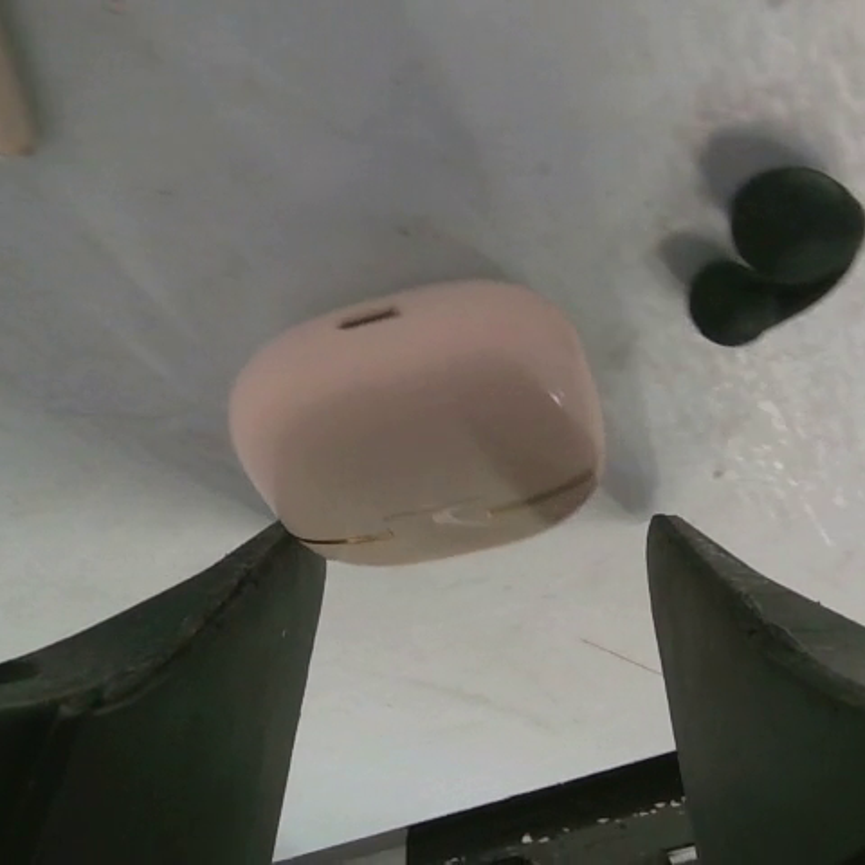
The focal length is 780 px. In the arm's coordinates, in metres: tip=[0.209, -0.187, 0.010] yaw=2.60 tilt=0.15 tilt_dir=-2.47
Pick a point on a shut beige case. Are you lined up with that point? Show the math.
Shut beige case: pixel (420, 418)
Going straight down, the gripper lands at: (482, 514)
Error right in the image ≈ -0.008 m
Error up in the image ≈ 0.045 m
Image right, in the arm's axes = (cos(yaw), sin(yaw)) = (cos(2.60), sin(2.60)) = (-0.857, 0.516)
Image up, in the arm's axes = (-sin(yaw), cos(yaw)) = (-0.516, -0.857)
Move = error right × image right + error up × image up = -0.008 × (-0.857, 0.516) + 0.045 × (-0.516, -0.857) = (-0.016, -0.043) m
New position = tip + move = (0.209, -0.187) + (-0.016, -0.043) = (0.193, -0.230) m
Length of the move = √((-0.016)² + (-0.043)²) = 0.046 m
Lined up (within 0.02 m)? 0.046 ≥ 0.02, so no
